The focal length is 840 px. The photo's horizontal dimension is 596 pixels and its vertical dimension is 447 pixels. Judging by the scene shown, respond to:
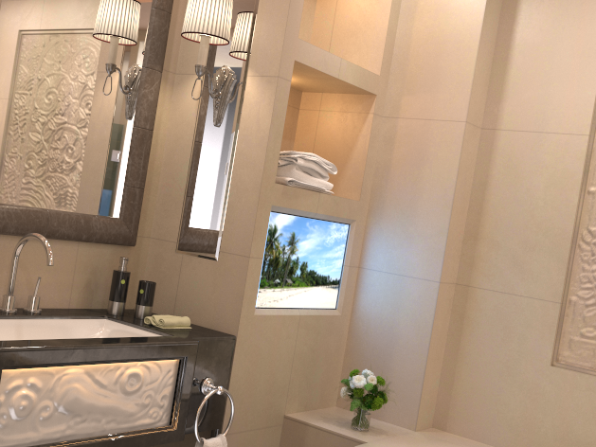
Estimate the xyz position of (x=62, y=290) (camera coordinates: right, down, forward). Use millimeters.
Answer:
(-828, 235, 2898)

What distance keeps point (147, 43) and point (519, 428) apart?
79.9 inches

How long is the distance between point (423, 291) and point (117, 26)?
1561mm

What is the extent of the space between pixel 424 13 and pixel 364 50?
28 centimetres

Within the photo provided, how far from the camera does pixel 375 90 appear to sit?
350cm

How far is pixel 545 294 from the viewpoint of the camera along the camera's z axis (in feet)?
10.8

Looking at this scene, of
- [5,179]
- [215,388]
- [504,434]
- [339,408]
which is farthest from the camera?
[339,408]

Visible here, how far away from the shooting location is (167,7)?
10.1ft

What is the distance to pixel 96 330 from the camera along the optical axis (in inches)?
113

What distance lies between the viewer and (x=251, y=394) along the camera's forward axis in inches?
121

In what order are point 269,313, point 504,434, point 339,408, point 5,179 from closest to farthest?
point 5,179 → point 269,313 → point 504,434 → point 339,408

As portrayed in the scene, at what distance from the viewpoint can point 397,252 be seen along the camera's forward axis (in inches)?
137

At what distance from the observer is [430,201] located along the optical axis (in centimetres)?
342

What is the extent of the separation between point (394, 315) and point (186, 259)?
91cm

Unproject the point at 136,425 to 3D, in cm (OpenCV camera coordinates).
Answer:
(-50, 62, 255)

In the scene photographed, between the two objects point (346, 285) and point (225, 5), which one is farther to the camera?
point (346, 285)

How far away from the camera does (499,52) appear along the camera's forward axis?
3474 mm

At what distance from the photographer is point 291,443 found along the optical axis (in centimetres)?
323

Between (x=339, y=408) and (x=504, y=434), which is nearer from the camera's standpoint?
(x=504, y=434)

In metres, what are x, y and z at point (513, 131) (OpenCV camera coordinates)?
(0.85, -0.37, 3.41)

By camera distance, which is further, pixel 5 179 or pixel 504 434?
pixel 504 434

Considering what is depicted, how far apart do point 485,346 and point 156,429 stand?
1434 mm

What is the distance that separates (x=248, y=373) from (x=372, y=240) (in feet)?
2.81
